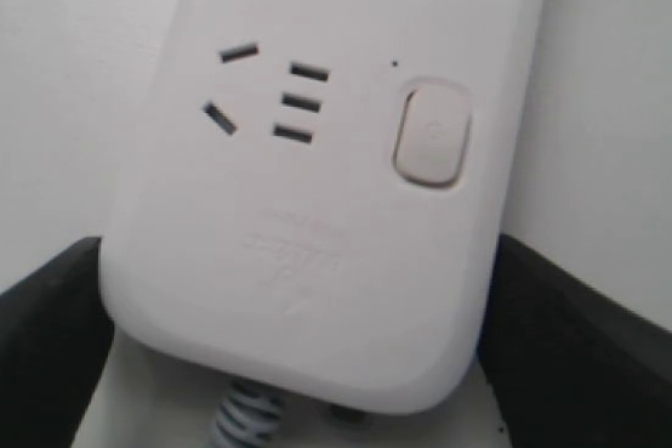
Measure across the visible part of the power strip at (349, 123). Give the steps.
Physical span ≈ 7.0 cm
Edge pixels: (151, 86), (514, 154)
Span in pixels = √((514 − 151)² + (154 − 86)²) = 369 px
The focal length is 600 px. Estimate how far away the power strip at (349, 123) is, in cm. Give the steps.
Distance = focal length × physical span / span in pixels = 600 × 7.0 / 369 = 11.4 cm
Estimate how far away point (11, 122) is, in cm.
14.3
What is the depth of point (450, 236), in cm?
10.6
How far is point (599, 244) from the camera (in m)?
0.135
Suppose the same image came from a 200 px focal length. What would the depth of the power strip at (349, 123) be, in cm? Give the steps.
Distance = focal length × physical span / span in pixels = 200 × 7.0 / 369 = 3.8 cm
